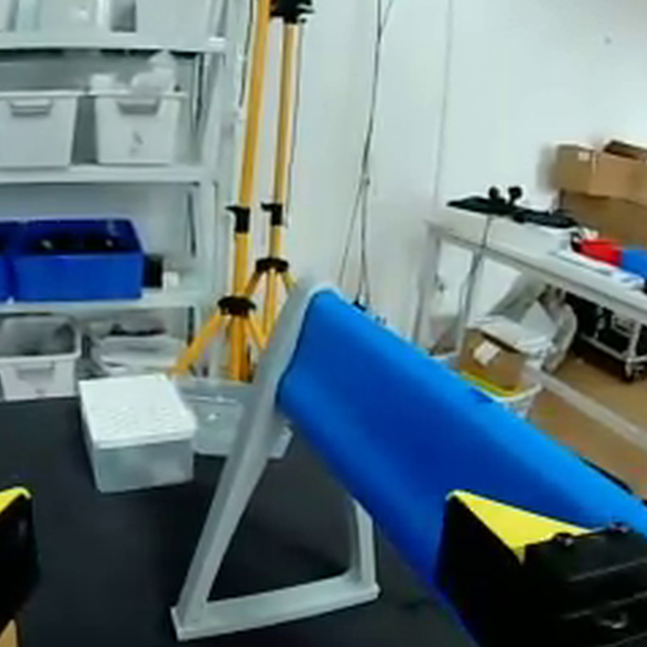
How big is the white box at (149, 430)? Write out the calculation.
Real span: about 10.7 cm
Opposite edges: (87, 439), (194, 425)
Span in pixels = sqrt((194 - 87)^2 + (439 - 425)^2) = 108 px
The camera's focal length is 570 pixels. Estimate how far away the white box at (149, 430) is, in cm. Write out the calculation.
Depth = focal length * real span / span in pixels = 570 * 10.7 / 108 = 56.5 cm
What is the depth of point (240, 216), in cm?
173.4
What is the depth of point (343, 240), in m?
2.668
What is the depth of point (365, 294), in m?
2.783
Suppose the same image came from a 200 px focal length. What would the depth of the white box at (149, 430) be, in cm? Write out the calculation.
Depth = focal length * real span / span in pixels = 200 * 10.7 / 108 = 19.8 cm
